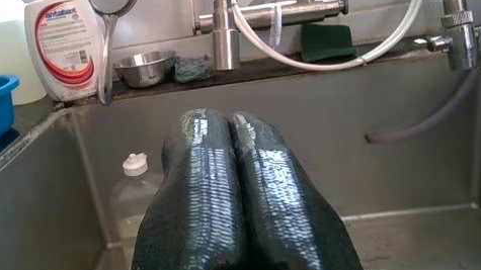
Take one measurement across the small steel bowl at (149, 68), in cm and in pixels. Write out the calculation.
True size: about 7.3 cm
Endpoints: (117, 74), (173, 65)
Size in the image = sqrt((173 - 117)^2 + (74 - 65)^2) = 57 px
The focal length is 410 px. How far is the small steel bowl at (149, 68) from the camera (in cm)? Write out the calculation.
Depth = focal length * true size / size in the image = 410 * 7.3 / 57 = 52.5 cm
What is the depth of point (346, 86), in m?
0.500
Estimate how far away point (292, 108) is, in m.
0.513
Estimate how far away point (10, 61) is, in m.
0.536
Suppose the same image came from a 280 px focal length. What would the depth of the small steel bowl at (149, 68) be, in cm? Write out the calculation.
Depth = focal length * true size / size in the image = 280 * 7.3 / 57 = 35.9 cm
